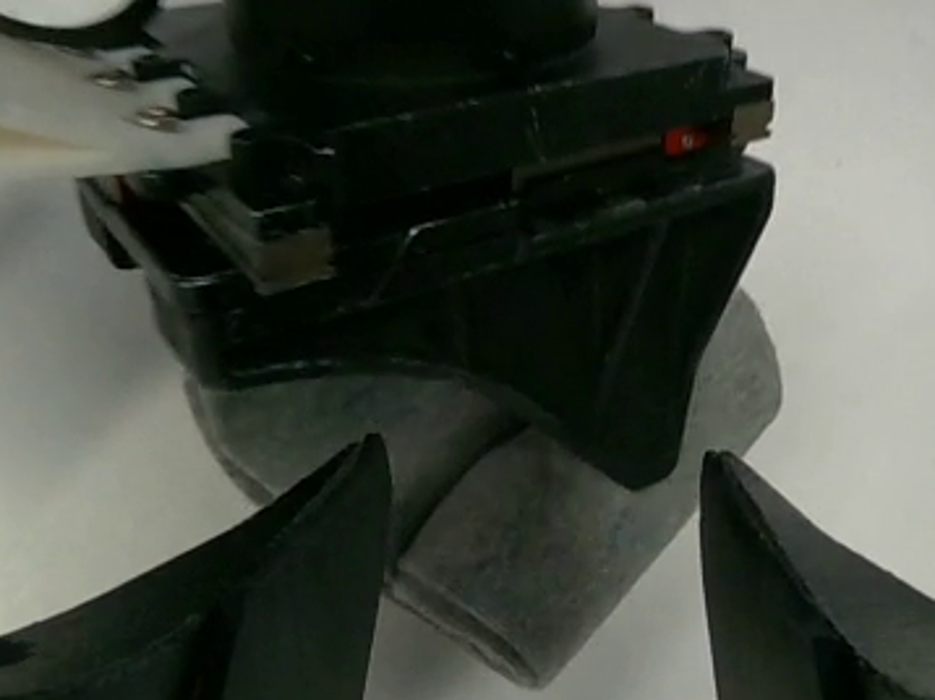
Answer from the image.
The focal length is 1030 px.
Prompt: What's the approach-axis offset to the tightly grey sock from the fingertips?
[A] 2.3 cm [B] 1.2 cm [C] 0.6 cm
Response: [A]

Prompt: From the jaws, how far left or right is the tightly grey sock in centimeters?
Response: Left: 0.8 cm

